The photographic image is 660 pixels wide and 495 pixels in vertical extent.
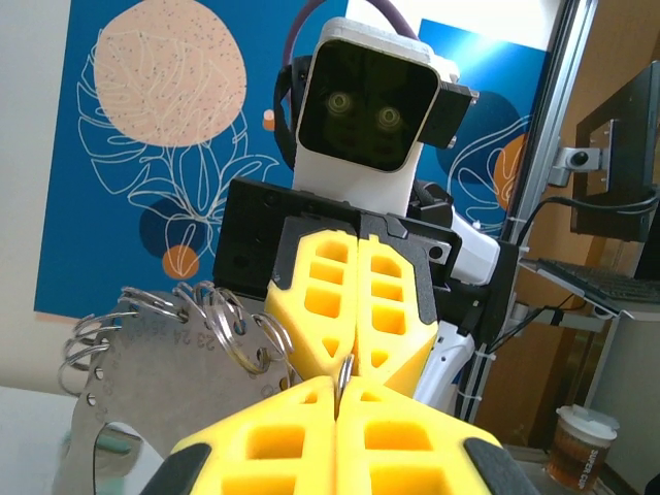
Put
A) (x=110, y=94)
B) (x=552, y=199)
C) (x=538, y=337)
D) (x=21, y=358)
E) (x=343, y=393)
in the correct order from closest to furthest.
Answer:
(x=343, y=393), (x=552, y=199), (x=110, y=94), (x=21, y=358), (x=538, y=337)

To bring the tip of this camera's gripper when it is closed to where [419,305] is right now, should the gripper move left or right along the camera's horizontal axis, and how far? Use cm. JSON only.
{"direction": "right", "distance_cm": 2.6}

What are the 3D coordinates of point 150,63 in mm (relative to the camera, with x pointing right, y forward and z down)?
(-290, 645, -294)

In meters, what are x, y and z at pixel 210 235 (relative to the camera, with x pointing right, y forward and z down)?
(-0.205, 0.693, -0.019)

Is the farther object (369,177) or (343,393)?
(369,177)

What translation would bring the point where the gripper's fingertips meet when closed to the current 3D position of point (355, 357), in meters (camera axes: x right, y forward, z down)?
(0.005, 0.012, -0.006)

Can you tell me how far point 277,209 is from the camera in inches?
6.24

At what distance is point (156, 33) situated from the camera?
25.17 inches

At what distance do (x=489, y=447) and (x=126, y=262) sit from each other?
0.729 meters

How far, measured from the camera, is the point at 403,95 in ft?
0.459

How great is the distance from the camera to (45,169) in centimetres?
65.8

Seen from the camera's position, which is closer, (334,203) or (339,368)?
(339,368)

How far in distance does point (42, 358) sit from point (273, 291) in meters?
0.783

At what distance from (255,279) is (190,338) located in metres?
0.053

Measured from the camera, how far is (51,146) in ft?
2.145

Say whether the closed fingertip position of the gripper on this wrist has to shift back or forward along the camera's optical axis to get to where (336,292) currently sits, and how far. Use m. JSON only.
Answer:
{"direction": "forward", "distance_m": 0.027}

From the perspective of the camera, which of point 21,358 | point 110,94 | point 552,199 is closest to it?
point 552,199

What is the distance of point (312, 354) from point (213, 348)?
0.105 ft

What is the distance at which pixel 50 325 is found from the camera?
2.278 feet

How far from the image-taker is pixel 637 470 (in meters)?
1.762

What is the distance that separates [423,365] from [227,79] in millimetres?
652

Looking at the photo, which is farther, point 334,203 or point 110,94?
point 110,94

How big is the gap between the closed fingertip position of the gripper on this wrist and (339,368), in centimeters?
0.8

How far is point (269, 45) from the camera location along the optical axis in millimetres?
655

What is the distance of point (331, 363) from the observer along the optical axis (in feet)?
0.330

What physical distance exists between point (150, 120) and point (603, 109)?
75.4 centimetres

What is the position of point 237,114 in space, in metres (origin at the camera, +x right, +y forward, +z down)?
(-0.153, 0.667, -0.217)
